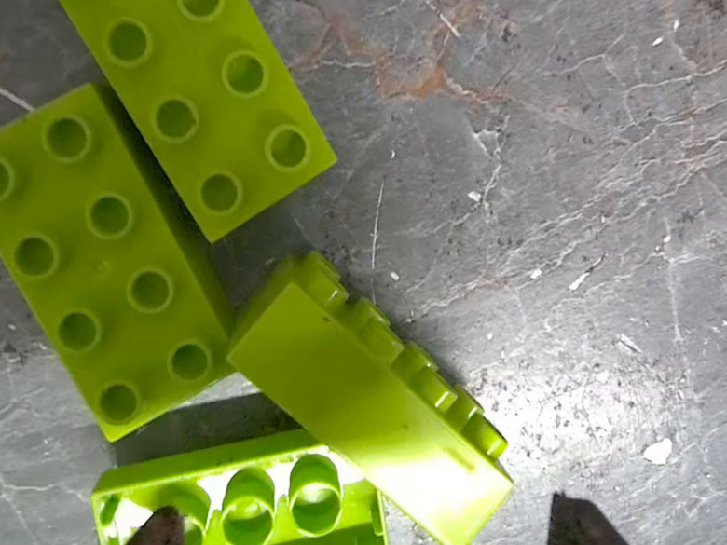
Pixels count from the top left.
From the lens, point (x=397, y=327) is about 16.2 cm away.
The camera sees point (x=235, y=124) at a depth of 12.7 cm.
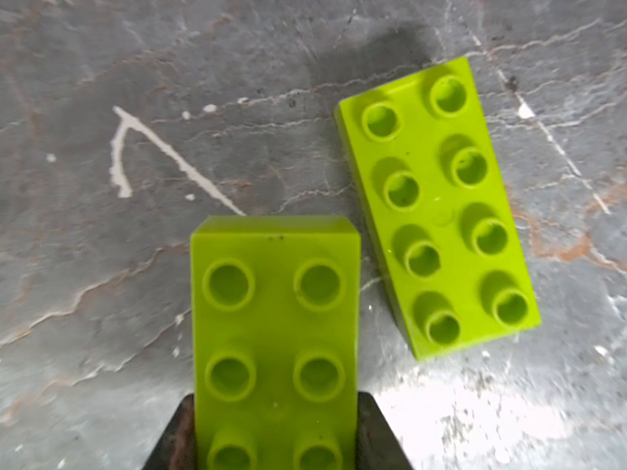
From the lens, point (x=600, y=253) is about 12.3 cm away.
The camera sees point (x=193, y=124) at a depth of 11.4 cm.
